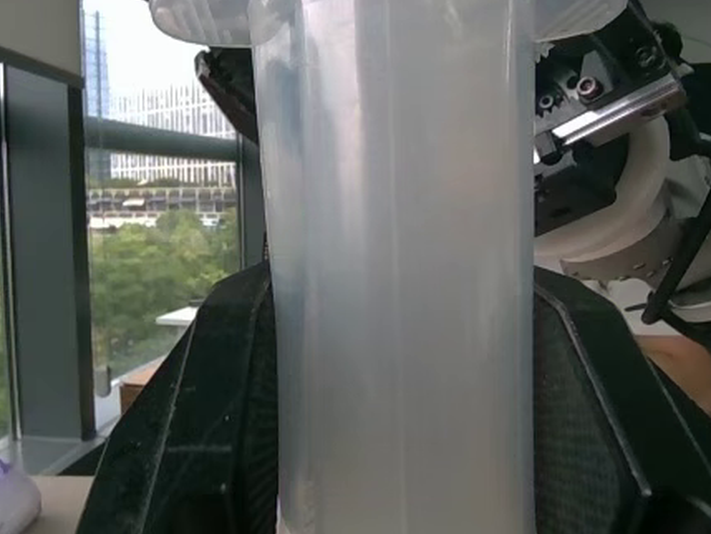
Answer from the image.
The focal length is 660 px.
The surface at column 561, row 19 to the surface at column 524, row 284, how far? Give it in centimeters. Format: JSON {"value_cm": 3.9}
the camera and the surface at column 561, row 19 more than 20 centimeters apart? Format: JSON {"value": false}
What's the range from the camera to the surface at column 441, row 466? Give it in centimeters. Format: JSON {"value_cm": 7.9}
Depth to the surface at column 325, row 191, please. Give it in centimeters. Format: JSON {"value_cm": 7.6}
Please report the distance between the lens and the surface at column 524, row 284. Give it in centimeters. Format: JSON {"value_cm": 8.0}
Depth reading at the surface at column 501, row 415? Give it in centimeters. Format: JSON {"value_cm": 7.9}
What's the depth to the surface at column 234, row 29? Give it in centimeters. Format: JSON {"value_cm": 9.2}
